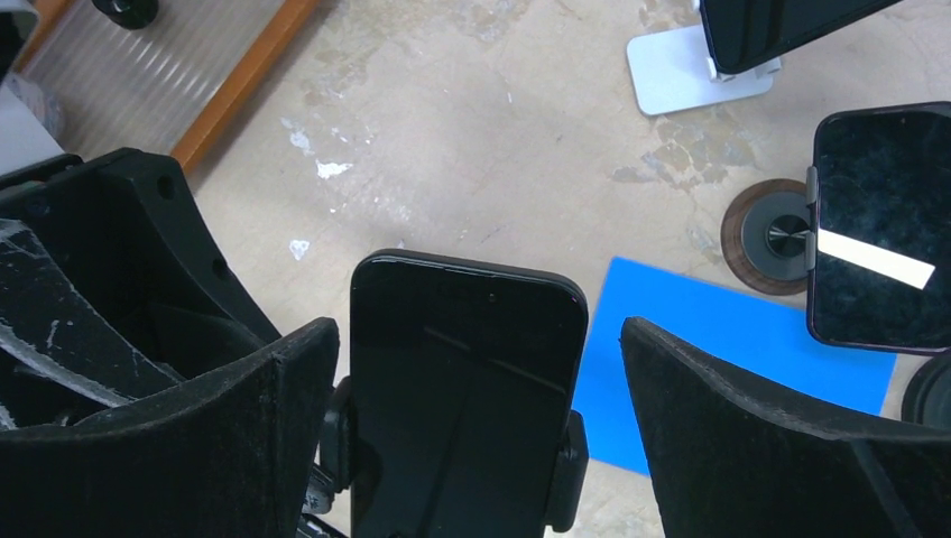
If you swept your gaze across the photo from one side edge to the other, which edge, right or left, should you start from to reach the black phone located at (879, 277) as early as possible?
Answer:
Right
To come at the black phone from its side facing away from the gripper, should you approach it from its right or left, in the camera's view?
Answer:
Right
